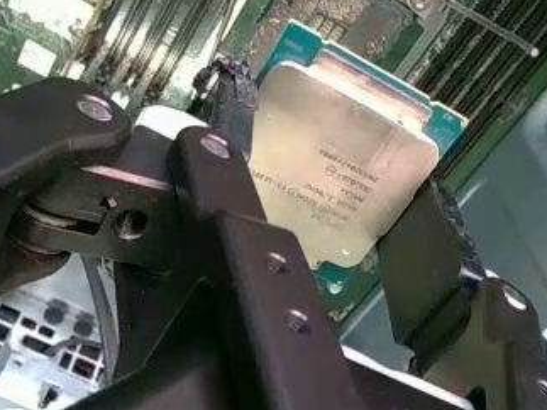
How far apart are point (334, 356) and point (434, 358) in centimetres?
5.1

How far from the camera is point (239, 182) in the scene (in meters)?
0.106

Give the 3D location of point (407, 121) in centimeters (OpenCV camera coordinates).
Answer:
(2.9, -1.8, 14.8)

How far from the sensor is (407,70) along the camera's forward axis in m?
0.274

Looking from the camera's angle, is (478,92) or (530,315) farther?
(478,92)

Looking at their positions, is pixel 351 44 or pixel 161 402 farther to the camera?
pixel 351 44

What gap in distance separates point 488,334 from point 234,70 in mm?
78

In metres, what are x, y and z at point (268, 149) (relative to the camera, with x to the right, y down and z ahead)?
(-0.001, -0.012, 0.149)

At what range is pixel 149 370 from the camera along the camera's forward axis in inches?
2.95

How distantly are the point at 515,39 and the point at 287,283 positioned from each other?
0.218 meters

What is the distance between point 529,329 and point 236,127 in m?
0.064

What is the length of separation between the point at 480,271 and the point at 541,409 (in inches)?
1.69

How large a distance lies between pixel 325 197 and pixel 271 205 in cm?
1.3

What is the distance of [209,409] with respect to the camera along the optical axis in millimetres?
72

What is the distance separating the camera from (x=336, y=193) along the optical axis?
15.5cm

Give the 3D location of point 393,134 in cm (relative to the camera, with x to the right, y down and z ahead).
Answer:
(2.6, -1.5, 14.7)

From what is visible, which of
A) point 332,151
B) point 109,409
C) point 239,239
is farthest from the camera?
point 332,151

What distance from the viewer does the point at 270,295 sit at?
81mm

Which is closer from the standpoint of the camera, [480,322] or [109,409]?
[109,409]

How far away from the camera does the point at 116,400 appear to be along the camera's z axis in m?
0.068

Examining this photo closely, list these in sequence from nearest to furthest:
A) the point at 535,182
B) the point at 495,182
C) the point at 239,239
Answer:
the point at 239,239
the point at 535,182
the point at 495,182

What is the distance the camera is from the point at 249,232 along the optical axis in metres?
0.091

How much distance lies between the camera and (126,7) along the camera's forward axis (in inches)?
10.34
